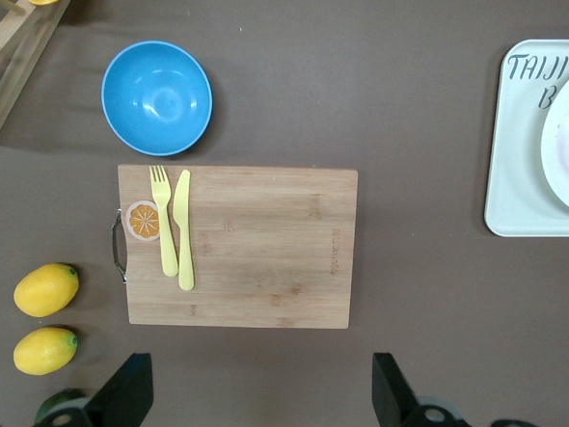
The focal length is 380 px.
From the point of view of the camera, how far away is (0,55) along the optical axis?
0.432 metres

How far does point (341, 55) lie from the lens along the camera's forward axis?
1.616 feet

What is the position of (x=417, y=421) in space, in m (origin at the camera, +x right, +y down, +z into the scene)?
(0.036, 0.057, 0.100)

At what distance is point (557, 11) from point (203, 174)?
1.667 ft

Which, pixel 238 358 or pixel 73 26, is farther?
pixel 238 358

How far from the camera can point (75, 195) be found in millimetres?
528

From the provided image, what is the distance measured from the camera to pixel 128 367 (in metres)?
0.135

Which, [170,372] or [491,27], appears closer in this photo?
[491,27]

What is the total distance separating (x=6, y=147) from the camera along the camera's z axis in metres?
0.514

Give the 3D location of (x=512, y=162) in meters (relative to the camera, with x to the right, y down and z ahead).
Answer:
(0.317, -0.071, 0.515)

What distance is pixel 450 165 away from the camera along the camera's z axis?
520mm

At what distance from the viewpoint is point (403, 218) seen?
0.535m

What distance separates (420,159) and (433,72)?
0.377 feet

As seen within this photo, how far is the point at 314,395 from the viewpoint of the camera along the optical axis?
59.1 centimetres

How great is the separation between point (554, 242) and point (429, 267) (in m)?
0.185

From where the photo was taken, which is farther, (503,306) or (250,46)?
(503,306)

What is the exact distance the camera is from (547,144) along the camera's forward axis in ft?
1.668

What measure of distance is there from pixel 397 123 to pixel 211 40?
0.271m

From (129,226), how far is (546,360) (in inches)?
26.19

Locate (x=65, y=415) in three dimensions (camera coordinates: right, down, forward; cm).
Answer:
(-6.2, 5.7, 10.4)

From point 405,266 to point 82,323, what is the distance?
496mm
